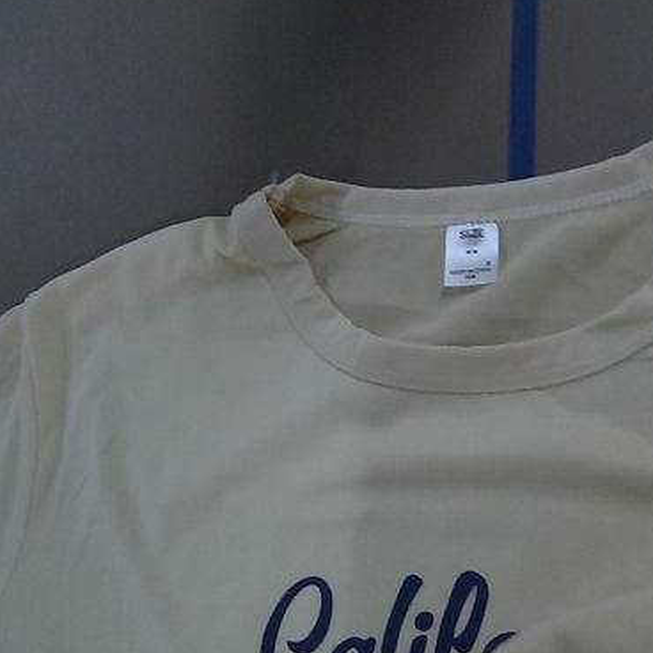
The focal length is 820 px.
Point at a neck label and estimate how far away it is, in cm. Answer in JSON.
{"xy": [472, 251], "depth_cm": 31.6}
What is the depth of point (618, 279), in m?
0.299
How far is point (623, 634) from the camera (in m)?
0.233
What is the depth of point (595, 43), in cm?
31.9
